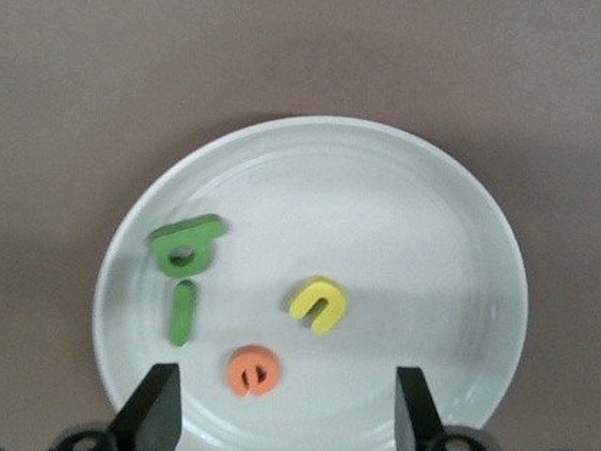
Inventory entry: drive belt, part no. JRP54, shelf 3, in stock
How far from the camera would you say point (289, 358) is in cm?
=> 28.2 cm from the camera.
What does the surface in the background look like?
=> Plain, brownish-grey surface
Measured from the camera, is the beige plate at (408, 232) farther than point (588, 444)?
=> No
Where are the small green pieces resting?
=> The green pieces are resting on the white plate.
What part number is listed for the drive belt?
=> JRP54
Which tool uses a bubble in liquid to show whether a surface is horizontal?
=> A spirit level
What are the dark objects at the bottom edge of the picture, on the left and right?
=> They are the black fingers of the gripper.
